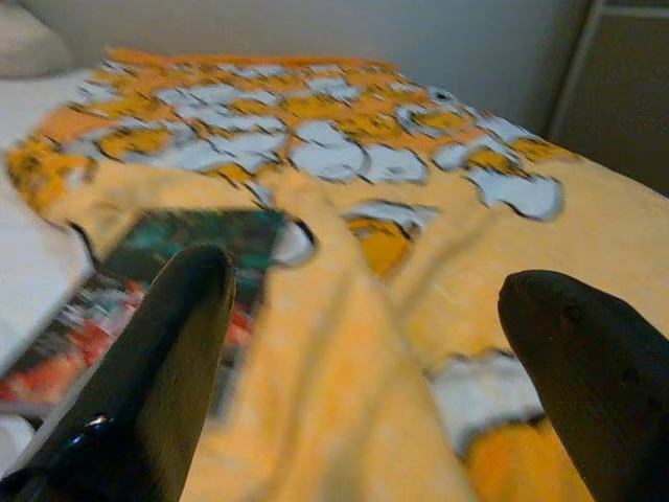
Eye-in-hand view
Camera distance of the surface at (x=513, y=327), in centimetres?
Close to 9.9 cm.
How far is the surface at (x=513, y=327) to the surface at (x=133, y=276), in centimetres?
About 27.6 cm.
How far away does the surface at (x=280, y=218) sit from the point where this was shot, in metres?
Roughly 0.357 m.
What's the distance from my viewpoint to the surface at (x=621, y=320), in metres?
0.071 m from the camera.
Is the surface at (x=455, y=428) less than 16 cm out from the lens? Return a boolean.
False
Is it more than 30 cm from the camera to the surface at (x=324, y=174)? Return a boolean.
True
